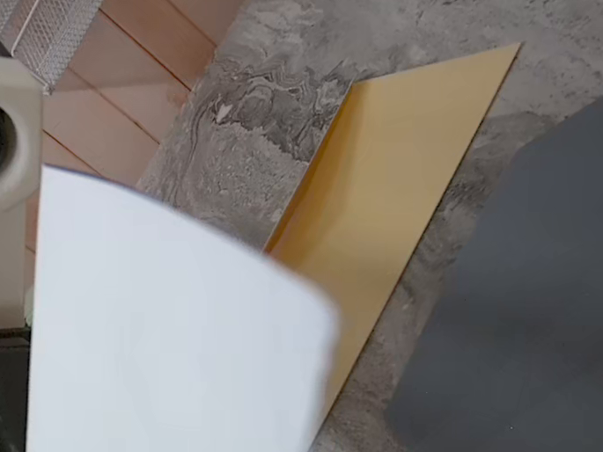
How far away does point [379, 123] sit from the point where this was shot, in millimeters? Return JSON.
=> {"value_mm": 396}
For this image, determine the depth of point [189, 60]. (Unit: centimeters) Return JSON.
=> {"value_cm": 72.4}
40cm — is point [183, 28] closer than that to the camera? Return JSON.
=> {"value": false}
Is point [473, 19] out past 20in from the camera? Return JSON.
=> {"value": false}
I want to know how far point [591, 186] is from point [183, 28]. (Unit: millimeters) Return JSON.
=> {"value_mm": 533}
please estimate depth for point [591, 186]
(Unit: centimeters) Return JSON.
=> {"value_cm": 28.3}
